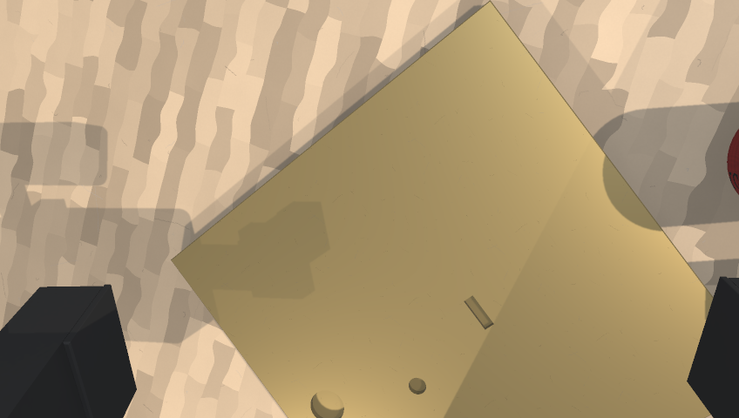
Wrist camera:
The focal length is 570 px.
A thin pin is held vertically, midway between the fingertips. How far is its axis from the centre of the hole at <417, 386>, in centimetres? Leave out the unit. 9.3
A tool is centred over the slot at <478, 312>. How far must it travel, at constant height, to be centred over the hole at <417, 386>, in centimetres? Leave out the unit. 4.8
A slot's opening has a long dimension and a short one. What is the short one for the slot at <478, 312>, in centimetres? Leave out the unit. 0.5
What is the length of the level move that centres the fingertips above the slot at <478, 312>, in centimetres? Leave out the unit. 5.2
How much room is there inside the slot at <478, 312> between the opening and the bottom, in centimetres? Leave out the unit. 0.3
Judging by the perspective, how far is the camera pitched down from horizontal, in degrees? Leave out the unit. 75
